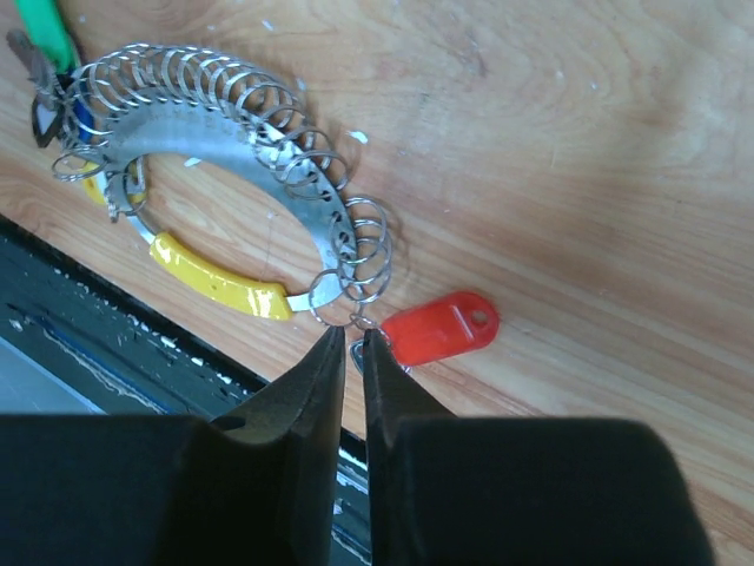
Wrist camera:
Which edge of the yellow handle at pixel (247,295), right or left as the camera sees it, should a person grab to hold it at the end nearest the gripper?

right

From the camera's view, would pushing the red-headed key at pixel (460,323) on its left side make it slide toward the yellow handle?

no

